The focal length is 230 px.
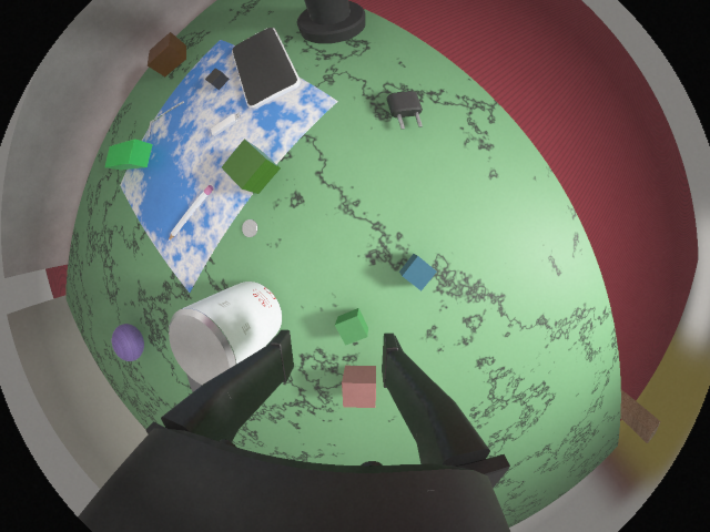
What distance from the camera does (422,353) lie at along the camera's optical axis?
0.248 meters

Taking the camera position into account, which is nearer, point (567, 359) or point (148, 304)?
point (567, 359)

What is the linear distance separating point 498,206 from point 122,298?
0.609 meters

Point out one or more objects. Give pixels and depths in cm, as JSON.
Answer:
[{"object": "charger", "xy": [405, 106], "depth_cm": 19.2}, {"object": "cube", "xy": [352, 326], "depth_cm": 22.2}, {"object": "block", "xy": [417, 272], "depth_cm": 21.1}, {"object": "pencil", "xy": [191, 211], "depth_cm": 23.3}, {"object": "can", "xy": [223, 329], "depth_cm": 14.7}, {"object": "coin", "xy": [250, 228], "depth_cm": 23.8}]

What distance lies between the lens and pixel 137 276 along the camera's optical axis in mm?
266

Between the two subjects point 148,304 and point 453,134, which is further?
point 148,304

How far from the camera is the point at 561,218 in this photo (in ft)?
0.692

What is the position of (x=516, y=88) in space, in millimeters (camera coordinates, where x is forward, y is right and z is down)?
(834, 936, -1032)

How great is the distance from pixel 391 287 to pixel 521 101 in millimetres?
1460

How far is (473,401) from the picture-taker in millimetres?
255

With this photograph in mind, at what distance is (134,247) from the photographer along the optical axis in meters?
0.259

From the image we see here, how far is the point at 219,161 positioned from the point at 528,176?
0.372 meters

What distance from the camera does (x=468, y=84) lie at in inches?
7.73

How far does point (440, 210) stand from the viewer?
224 millimetres

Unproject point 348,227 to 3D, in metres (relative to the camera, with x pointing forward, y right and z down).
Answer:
(0.233, -0.006, -0.039)

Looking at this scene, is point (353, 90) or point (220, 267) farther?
point (220, 267)

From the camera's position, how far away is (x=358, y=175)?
224 millimetres

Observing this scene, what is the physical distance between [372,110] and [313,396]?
35.0cm
